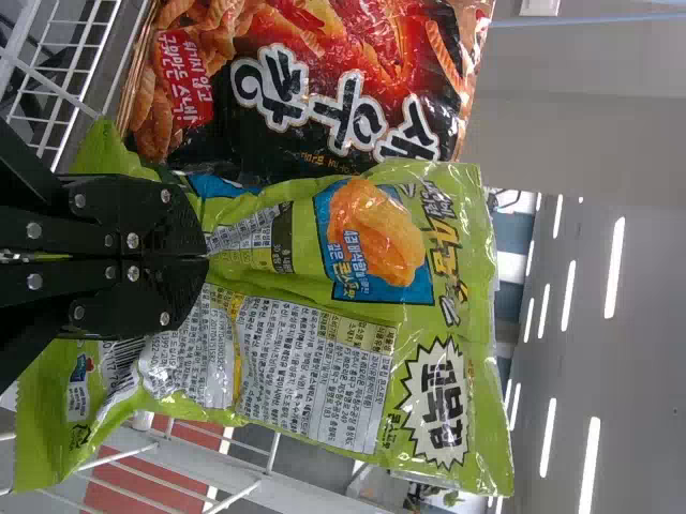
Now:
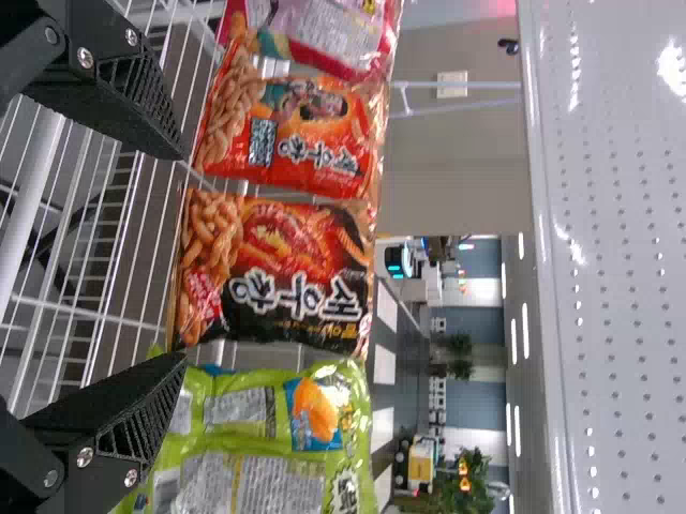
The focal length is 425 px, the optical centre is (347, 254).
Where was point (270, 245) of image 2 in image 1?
[312, 15]
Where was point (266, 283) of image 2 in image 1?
[294, 74]
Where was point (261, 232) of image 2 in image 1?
out of view
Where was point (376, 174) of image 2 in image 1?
out of view
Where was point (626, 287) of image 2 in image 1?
out of view
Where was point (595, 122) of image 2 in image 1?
out of view
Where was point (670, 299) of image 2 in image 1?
out of view
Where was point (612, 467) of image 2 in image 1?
out of view
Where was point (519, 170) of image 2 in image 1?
[603, 117]
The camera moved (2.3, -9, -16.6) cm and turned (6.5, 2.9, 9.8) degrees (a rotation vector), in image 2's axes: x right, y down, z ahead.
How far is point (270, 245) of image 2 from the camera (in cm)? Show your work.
Match in image 1: (312, 15)
Lens distortion: small
Without the rotation = (312, 15) rotated by (-6.5, -2.9, -9.8) degrees = (258, 84)
Disparity in y = 84 − 245 = -161 px
Pixels from centre = 84 − 254 = -170 px
Depth = (focal length × move down − pixels from centre × move ahead) / disparity = (425 × (-9) − (-170) × (-16.6)) / (-161) = (-3825 − 2822) / (-161) = -6647 / (-161) = 41.3 cm
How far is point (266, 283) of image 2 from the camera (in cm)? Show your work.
Match in image 1: (294, 74)
Lens distortion: small
Without the rotation = (294, 74) rotated by (-6.5, -2.9, -9.8) degrees = (250, 140)
Disparity in y = 140 − 283 = -143 px
Pixels from centre = 140 − 254 = -114 px
Depth = (focal length × move down − pixels from centre × move ahead) / disparity = (425 × (-9) − (-114) × (-16.6)) / (-143) = (-3825 − 1892.4) / (-143) = -5717.4 / (-143) = 40.0 cm
